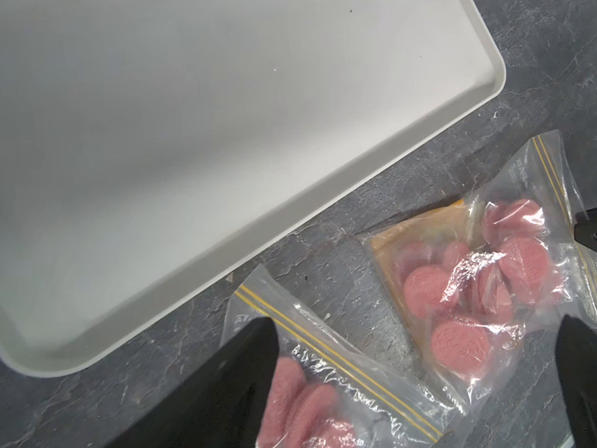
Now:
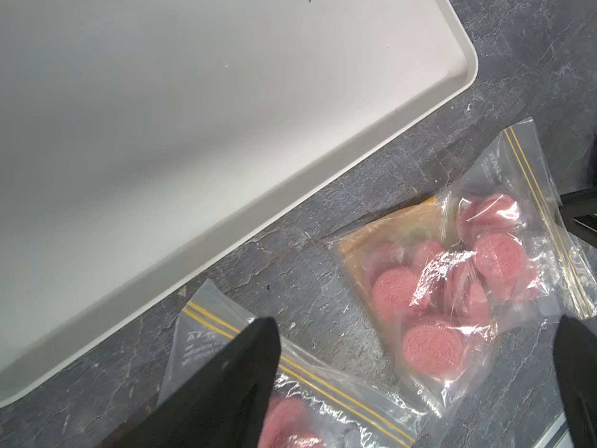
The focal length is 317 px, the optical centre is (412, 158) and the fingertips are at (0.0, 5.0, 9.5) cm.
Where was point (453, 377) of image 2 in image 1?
[479, 375]
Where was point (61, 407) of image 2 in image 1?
[120, 378]
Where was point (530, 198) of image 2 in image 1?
[555, 205]
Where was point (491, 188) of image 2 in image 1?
[517, 193]
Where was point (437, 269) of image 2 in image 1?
[467, 268]
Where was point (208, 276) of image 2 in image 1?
[256, 262]
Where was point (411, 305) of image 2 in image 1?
[441, 302]
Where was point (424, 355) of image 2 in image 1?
[452, 351]
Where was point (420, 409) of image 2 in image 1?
[447, 404]
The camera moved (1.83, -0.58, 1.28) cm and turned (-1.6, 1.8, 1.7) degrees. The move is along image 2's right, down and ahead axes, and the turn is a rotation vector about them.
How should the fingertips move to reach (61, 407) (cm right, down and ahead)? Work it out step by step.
Match in image 1: (120, 378)
Lens distortion: small
Corrected for the turn = (120, 378) rotated by (1.6, -1.8, -1.7) degrees = (114, 380)
Disparity in x = 114 - 61 = 53 px
Pixels from centre = 114 - 412 = -298 px
Depth = (focal length * move right - pixels from centre * move ahead) / disparity = (317 * 1.83 - (-298) * 1.28) / 53 = (580.11 - (-381.44)) / 53 = 961.55 / 53 = 18.1 cm
Right of the camera ≈ -20.1 cm
Down from the camera ≈ 13.3 cm
Offset = (right, down, depth) - fingertips = (-20.1, 13.3, 18.1) - (0.0, 5.0, 9.5) = (-20.1, 8.3, 8.6) cm
If I closed now, would that point be between the fingertips? no
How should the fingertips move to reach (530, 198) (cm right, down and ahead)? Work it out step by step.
Match in image 1: (555, 205)
Lens distortion: small
Corrected for the turn = (555, 205) rotated by (1.6, -1.8, -1.7) degrees = (544, 191)
Disparity in x = 544 - 530 = 14 px
Pixels from centre = 544 - 412 = 132 px
Depth = (focal length * move right - pixels from centre * move ahead) / disparity = (317 * 1.83 - 132 * 1.28) / 14 = (580.11 - 168.96) / 14 = 411.15 / 14 = 29.4 cm
Right of the camera ≈ 10.9 cm
Down from the camera ≈ 3.5 cm
Offset = (right, down, depth) - fingertips = (10.9, 3.5, 29.4) - (0.0, 5.0, 9.5) = (10.9, -1.5, 19.9) cm
If I closed now, would that point be between the fingertips? no
